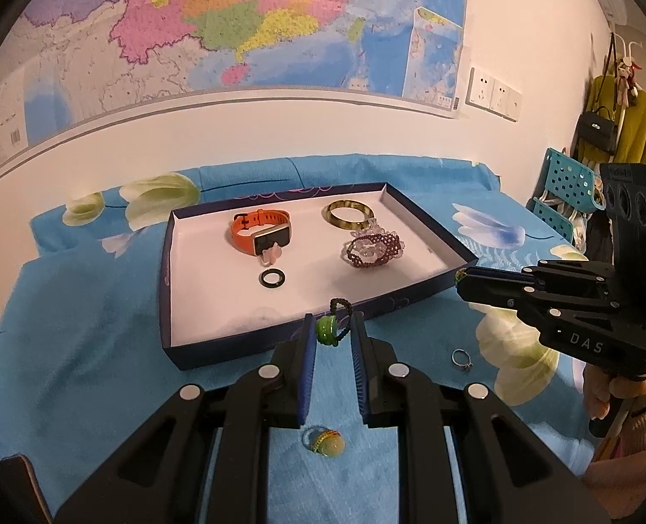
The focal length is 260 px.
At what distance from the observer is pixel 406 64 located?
0.328 meters

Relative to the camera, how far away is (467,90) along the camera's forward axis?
39.3cm

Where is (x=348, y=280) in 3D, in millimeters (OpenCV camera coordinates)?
(24, 17, 247)

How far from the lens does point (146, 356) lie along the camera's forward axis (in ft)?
0.523

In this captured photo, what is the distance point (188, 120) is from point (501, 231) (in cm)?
48.2

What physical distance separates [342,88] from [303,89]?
6.3cm

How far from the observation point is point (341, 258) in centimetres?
26.9

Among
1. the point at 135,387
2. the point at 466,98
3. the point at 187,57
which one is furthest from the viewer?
the point at 466,98

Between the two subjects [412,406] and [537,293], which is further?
[537,293]

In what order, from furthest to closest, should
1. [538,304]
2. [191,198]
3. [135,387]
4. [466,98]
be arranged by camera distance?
[466,98] → [191,198] → [135,387] → [538,304]

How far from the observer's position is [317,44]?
271mm

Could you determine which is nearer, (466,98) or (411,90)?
(411,90)

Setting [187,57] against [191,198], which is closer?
[187,57]

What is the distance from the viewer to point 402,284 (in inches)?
9.78

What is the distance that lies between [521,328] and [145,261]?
1.310 ft

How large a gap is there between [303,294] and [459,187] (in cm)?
45.1

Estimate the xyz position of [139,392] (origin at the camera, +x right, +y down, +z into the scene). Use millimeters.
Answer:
(-133, 95, 136)

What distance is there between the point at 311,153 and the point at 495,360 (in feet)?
1.209

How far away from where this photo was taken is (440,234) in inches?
11.34

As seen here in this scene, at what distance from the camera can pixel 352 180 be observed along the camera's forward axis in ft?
1.342

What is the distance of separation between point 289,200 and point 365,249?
11.6cm

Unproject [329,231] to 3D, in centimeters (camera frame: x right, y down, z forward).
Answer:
(0.8, -3.5, 30.3)

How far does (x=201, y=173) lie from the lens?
1.053ft
